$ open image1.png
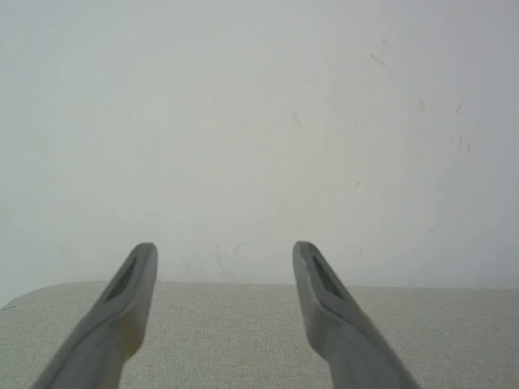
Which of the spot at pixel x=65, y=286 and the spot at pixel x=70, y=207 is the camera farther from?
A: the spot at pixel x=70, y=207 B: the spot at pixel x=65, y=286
A: the spot at pixel x=70, y=207
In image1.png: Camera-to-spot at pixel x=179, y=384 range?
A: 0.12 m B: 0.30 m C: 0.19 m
B: 0.30 m
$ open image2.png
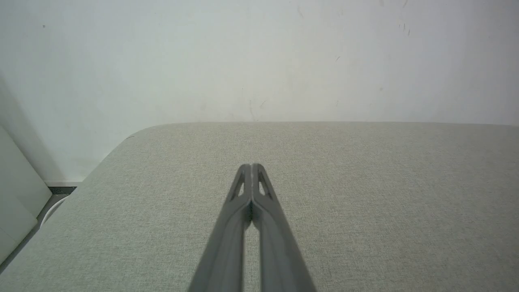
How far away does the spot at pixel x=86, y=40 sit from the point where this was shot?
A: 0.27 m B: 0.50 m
B: 0.50 m
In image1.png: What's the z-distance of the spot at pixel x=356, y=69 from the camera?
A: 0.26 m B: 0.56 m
B: 0.56 m
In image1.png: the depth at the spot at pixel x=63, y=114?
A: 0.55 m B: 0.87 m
A: 0.55 m
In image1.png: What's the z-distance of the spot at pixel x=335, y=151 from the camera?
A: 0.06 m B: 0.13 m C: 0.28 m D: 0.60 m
D: 0.60 m
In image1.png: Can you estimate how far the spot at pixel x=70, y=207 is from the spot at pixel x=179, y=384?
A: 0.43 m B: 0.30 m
A: 0.43 m
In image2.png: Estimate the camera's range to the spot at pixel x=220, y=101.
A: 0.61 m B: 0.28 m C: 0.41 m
A: 0.61 m
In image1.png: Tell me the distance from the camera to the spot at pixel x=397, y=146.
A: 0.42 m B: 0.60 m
B: 0.60 m
